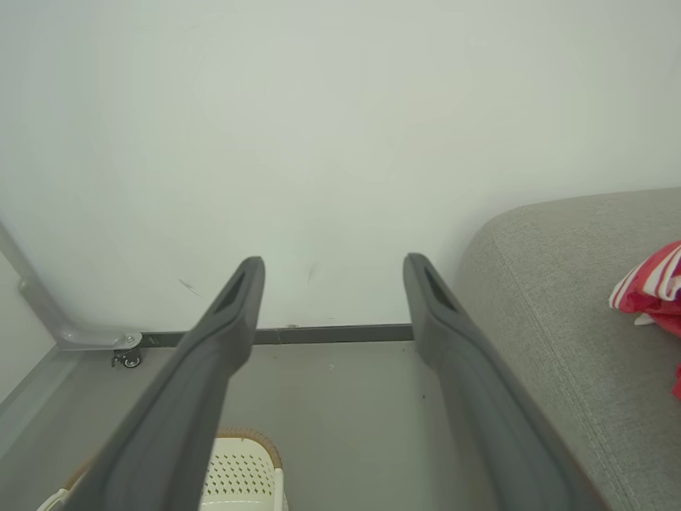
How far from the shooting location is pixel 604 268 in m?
0.33

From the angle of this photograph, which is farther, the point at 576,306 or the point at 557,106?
the point at 557,106

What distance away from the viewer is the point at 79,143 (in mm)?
531

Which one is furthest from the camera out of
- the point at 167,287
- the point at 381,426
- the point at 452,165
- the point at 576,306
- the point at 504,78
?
the point at 167,287

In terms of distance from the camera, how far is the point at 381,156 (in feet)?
1.67

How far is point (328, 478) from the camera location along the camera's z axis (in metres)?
0.55

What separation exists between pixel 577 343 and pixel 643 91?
0.34m

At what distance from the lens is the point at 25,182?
58.0 cm

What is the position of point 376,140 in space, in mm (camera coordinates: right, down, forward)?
(50, -161, 496)

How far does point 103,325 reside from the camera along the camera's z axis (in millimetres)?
780

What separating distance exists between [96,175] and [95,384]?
480 millimetres

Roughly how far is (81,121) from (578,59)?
68.3cm

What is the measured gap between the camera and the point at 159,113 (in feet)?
1.63

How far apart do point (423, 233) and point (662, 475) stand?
411 mm

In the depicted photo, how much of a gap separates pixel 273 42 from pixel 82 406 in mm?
791

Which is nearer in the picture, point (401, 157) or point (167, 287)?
point (401, 157)

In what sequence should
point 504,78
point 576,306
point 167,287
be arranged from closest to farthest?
point 576,306, point 504,78, point 167,287

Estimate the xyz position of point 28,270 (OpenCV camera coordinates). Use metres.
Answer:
(-0.655, 0.031, 0.683)

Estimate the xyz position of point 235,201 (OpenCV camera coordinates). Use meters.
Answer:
(-0.173, -0.090, 0.573)

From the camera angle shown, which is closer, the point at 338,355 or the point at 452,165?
the point at 452,165

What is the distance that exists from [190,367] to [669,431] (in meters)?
0.29

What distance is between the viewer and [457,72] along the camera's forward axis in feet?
1.43

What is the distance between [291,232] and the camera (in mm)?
601
